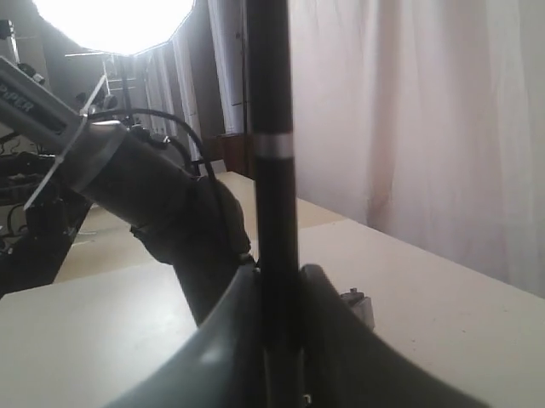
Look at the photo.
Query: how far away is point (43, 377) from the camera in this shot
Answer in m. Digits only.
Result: 0.518
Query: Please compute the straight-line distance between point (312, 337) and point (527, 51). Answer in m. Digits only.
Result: 0.711
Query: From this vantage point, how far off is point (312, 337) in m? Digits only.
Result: 0.089
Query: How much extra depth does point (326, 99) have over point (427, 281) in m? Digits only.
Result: 0.738
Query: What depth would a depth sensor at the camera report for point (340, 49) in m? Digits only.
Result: 1.244
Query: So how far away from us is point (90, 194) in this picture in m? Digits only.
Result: 0.312
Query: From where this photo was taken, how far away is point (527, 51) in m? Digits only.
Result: 0.642
